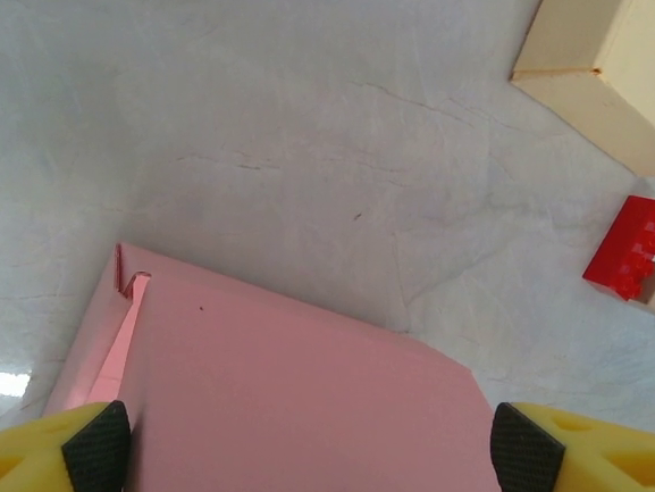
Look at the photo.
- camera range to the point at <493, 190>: 0.242 m
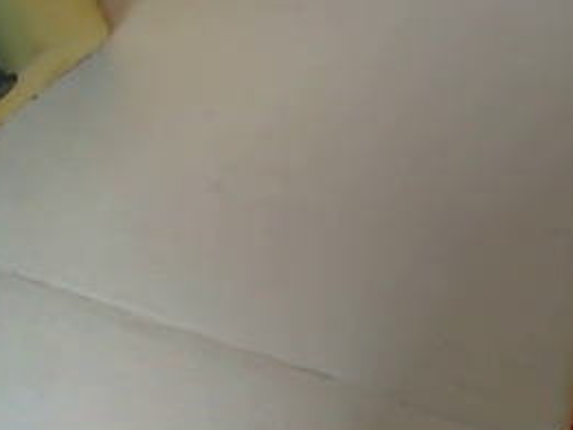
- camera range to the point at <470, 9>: 0.085 m
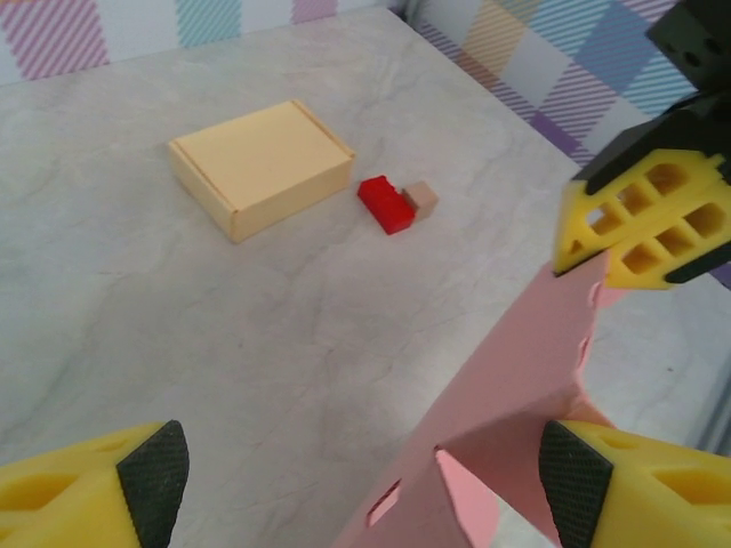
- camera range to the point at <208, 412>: 0.336 m
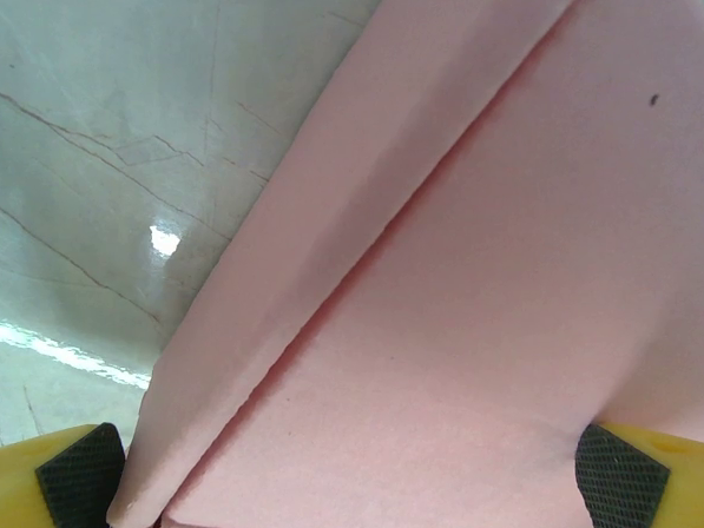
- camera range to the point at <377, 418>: 0.079 m
